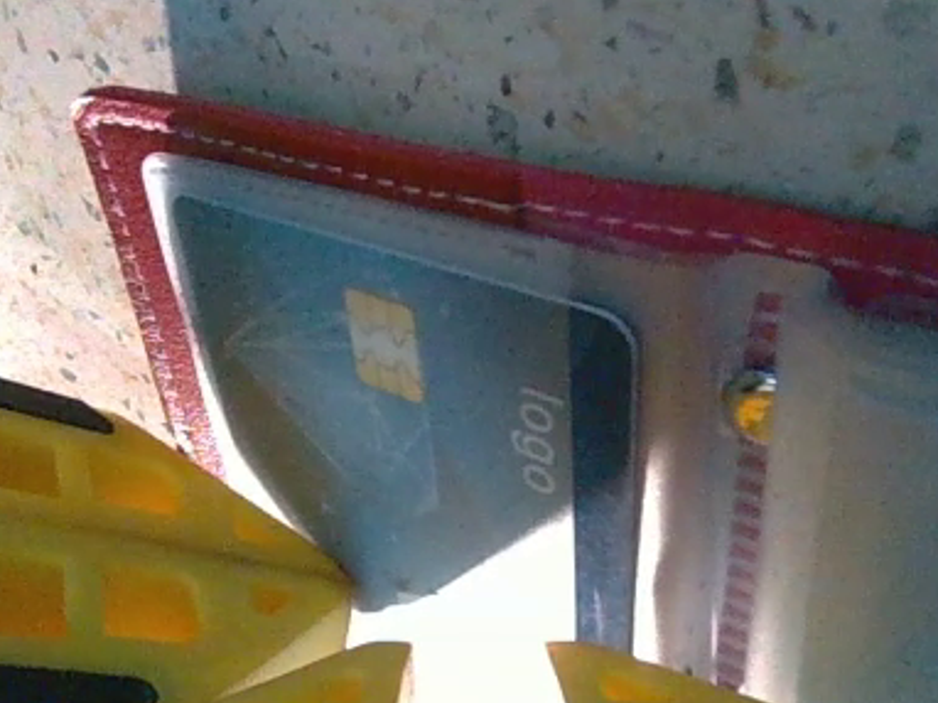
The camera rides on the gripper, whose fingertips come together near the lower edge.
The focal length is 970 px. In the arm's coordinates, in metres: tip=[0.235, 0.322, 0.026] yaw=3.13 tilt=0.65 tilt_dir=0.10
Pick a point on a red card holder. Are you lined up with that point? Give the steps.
Red card holder: at (313, 163)
Going straight down, the gripper lands at: (532, 628)
Error right in the image ≈ -0.026 m
Error up in the image ≈ 0.045 m
Image right, in the arm's axes = (cos(yaw), sin(yaw)) = (cos(3.13), sin(3.13)) = (-1.000, 0.012)
Image up, in the arm's axes = (-sin(yaw), cos(yaw)) = (-0.012, -1.000)
Move = error right × image right + error up × image up = -0.026 × (-1.000, 0.012) + 0.045 × (-0.012, -1.000) = (0.025, -0.045) m
Target = tip + move = (0.235, 0.322) + (0.025, -0.045) = (0.260, 0.277) m
Length of the move = √(0.025² + (-0.045)²) = 0.051 m
Lined up (within 0.02 m)? 0.051 ≥ 0.02, so no
